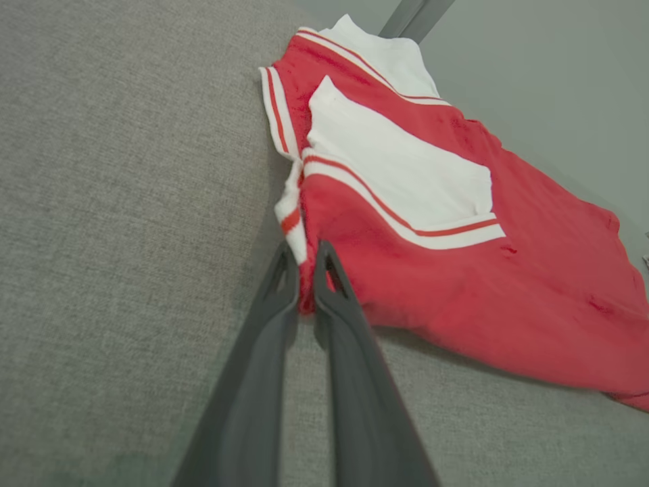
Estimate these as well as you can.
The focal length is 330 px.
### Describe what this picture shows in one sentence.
A red and white piece of clothing with striped trim lies on a grey fabric surface, with dark gripper fingers reaching its edge.

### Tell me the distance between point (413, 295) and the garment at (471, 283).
0.057 m.

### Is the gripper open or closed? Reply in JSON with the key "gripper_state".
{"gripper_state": "closed"}

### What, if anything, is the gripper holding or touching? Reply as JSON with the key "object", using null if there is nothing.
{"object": "red and white fabric"}

